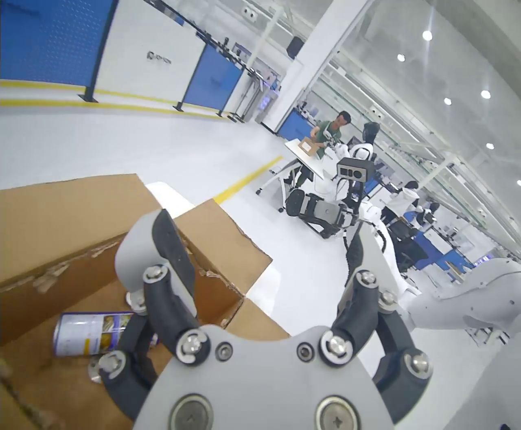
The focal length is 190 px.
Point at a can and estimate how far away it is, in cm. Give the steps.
Pixel: (90, 334)
Opposite edges: (92, 312), (93, 355)
Size in pixels = √((93 - 92)² + (355 - 312)²) = 43 px
True size ≈ 6.4 cm
Distance = focal length × true size / size in pixels = 190 × 6.4 / 43 = 28.3 cm
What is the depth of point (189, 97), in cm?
316.7
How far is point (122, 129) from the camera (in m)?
1.92
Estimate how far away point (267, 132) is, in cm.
572.8
